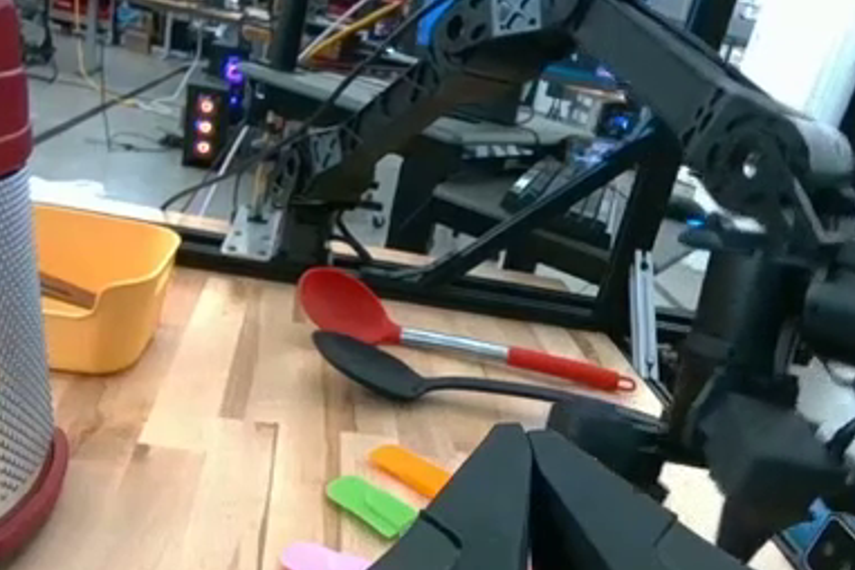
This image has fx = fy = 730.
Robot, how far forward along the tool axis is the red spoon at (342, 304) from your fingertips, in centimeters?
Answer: 41.6 centimeters.
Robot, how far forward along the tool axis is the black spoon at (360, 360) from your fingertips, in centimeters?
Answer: 36.0 centimeters.
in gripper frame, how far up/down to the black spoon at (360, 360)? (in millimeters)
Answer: 132 millimeters down.
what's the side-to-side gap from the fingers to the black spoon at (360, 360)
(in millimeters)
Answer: 79 millimeters to the left.
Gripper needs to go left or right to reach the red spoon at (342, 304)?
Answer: Left.
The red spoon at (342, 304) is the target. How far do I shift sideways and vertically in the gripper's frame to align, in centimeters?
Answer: 9.9 centimeters to the left, 11.0 centimeters down.
